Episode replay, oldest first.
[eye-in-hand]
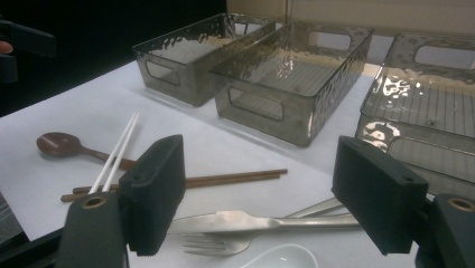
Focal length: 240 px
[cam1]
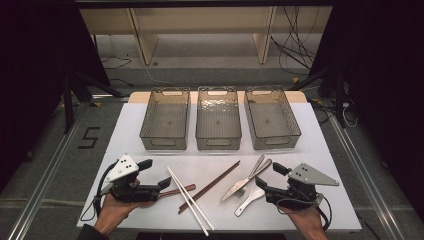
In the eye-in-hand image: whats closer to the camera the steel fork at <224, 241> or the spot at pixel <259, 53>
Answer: It looks like the steel fork at <224, 241> is nearer.
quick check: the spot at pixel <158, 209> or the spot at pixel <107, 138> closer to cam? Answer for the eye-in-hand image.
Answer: The spot at pixel <158, 209> is closest.
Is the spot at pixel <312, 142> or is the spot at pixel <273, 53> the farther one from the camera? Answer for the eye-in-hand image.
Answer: I think the spot at pixel <273, 53>.
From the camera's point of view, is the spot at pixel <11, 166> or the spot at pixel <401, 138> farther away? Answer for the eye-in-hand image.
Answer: The spot at pixel <11, 166>, I'd say.
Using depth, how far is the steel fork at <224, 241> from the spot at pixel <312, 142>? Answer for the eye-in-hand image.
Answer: Looks like 16.8 centimeters.
